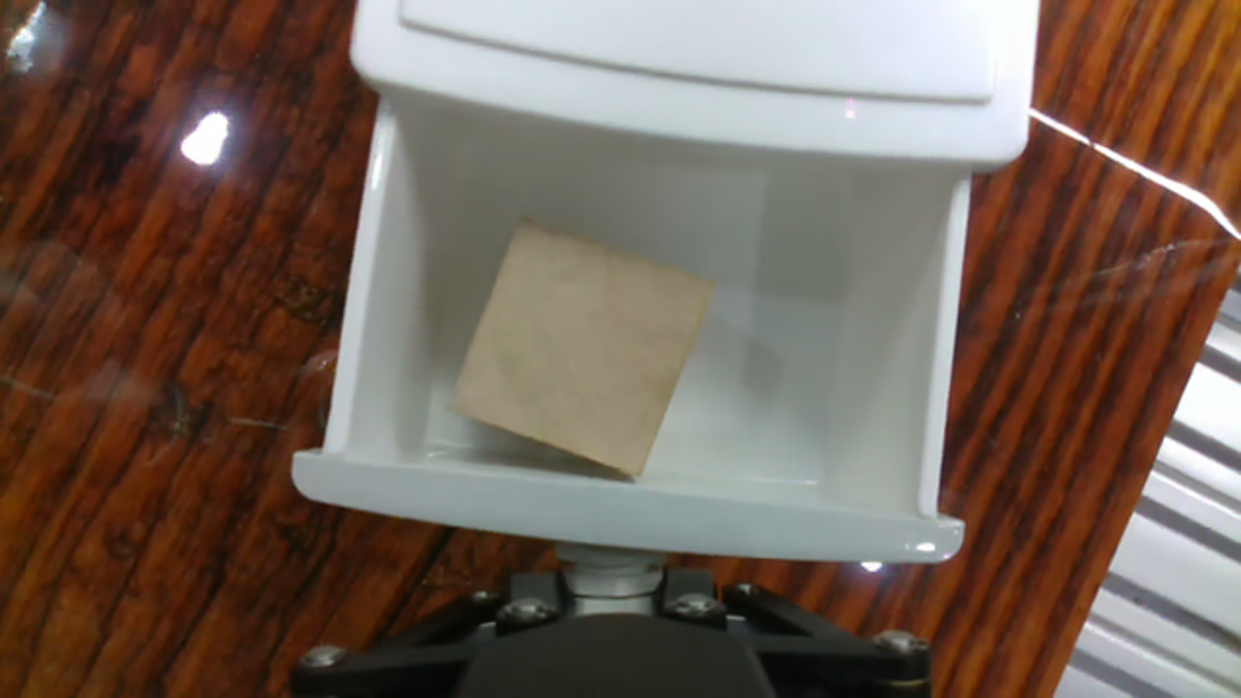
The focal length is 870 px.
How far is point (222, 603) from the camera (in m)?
0.389
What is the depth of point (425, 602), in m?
0.393
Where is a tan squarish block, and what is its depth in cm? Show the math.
Pixel: (592, 317)
Edge pixels: (486, 312), (678, 380)
Span in the image = √((678 - 486)² + (380 - 312)²) = 204 px
True span ≈ 5.6 cm
Distance = focal length · true span / span in the image = 870 · 5.6 / 204 = 23.9 cm
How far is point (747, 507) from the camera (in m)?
0.180
